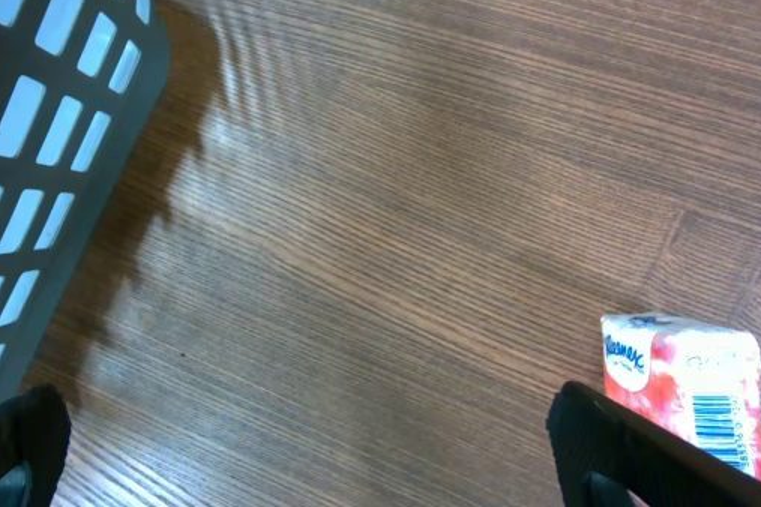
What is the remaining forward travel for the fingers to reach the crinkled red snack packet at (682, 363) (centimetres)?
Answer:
5.7 centimetres.
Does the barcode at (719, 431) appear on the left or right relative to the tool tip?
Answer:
Right.
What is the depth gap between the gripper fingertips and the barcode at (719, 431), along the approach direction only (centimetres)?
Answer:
4.4 centimetres.
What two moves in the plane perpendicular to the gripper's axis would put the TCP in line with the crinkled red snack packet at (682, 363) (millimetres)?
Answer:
Right 126 millimetres; down 37 millimetres.
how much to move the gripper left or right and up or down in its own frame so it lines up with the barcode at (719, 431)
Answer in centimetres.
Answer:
Right 13.5 centimetres; down 5.5 centimetres.
